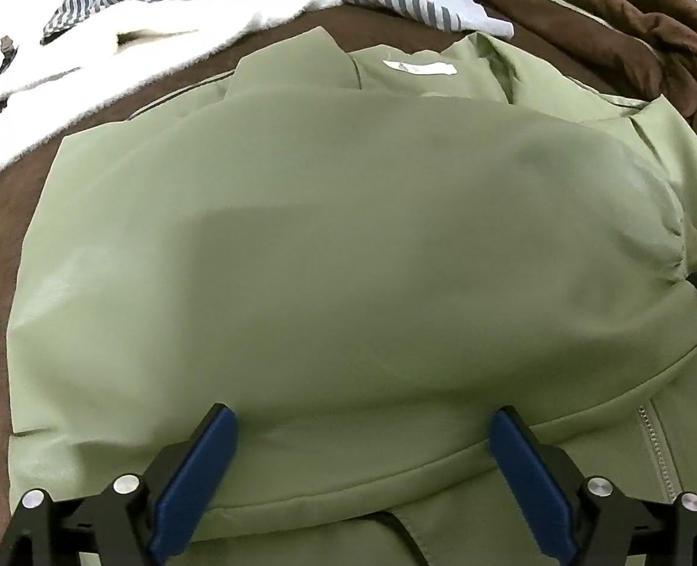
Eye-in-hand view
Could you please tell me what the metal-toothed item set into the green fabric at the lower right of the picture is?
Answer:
It is a zipper.
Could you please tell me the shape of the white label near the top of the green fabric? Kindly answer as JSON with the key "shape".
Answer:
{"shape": "elongated strip"}
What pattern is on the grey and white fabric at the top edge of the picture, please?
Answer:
Stripes
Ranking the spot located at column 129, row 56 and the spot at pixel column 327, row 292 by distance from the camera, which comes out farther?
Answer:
the spot located at column 129, row 56
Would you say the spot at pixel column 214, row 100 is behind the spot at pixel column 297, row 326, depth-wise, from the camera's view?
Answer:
yep
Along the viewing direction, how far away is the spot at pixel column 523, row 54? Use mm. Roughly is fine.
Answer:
~263 millimetres
